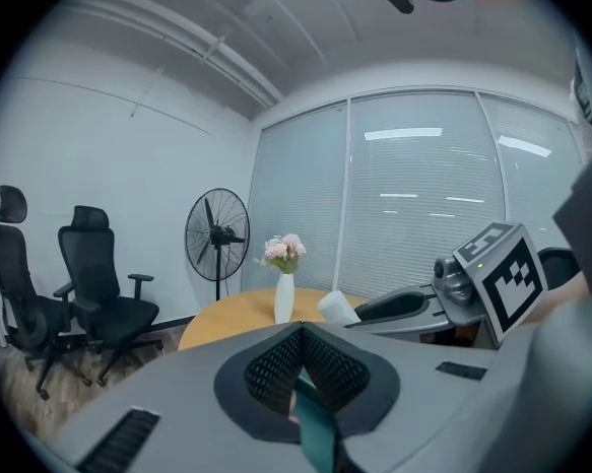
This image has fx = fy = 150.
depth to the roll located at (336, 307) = 0.5 feet.
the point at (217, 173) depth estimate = 5.4 feet.
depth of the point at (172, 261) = 4.4 feet.
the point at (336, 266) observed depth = 3.6 feet.
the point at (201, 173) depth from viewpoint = 4.9 feet.
